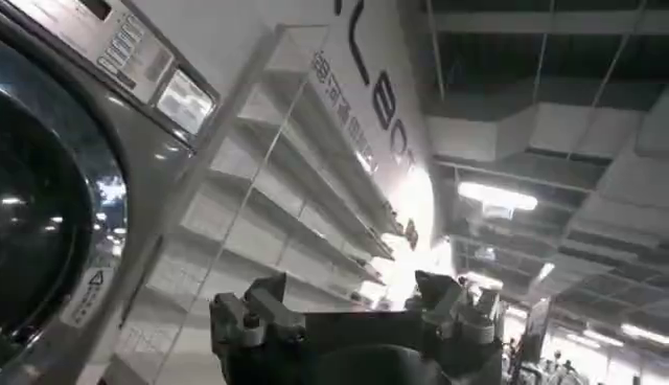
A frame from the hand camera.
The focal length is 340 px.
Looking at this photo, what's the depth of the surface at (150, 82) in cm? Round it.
56 cm
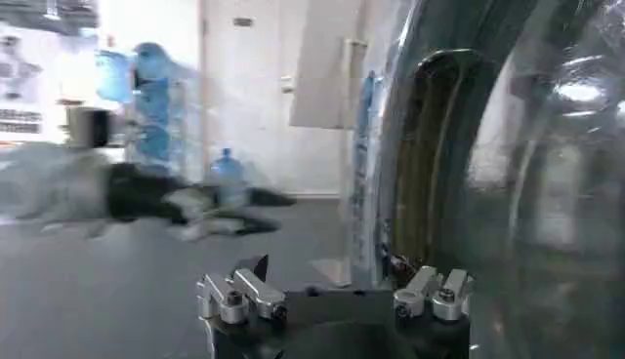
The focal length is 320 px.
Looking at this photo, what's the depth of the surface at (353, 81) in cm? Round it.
143 cm
